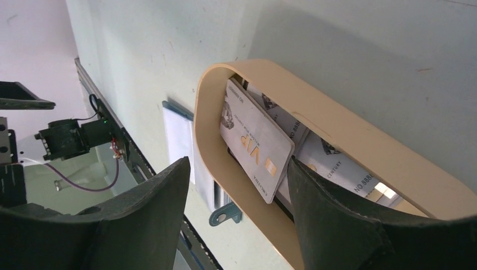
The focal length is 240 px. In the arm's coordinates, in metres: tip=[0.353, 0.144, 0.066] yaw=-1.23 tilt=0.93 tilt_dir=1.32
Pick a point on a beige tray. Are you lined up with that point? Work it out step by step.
Beige tray: at (426, 185)
Where the gripper would land, going straight down: (266, 149)
Offset right in the picture ~ 0.088 m
Offset up in the picture ~ 0.019 m, ignoring height (the point only appears below the landing spot because of the viewpoint)
Picture right, in the arm's axes = (cos(yaw), sin(yaw)) = (cos(-1.23), sin(-1.23)) = (0.334, -0.942)
Picture up, in the arm's axes = (-sin(yaw), cos(yaw)) = (0.942, 0.334)
Move = offset right * picture right + offset up * picture up = 0.088 * (0.334, -0.942) + 0.019 * (0.942, 0.334) = (0.047, -0.077) m
Target = tip + move = (0.353, 0.144) + (0.047, -0.077) = (0.400, 0.067) m
Length of the move = sqrt(0.047**2 + (-0.077)**2) = 0.090 m
Lined up (within 0.02 m)? 0.090 >= 0.02, so no
